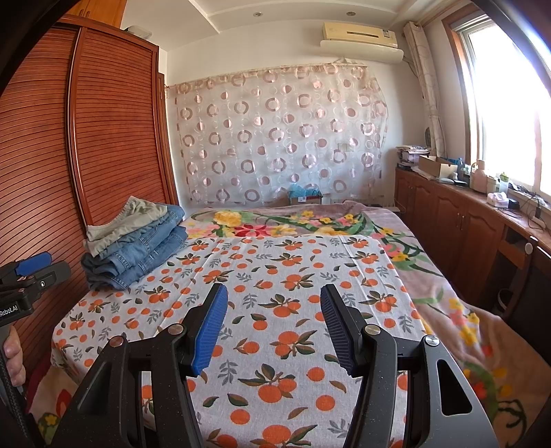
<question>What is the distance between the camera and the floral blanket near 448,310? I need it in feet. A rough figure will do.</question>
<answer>2</answer>
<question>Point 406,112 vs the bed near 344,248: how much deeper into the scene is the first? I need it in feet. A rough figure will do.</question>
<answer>4</answer>
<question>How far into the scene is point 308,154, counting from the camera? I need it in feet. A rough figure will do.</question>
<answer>7</answer>
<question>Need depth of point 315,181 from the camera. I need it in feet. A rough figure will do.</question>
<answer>7</answer>
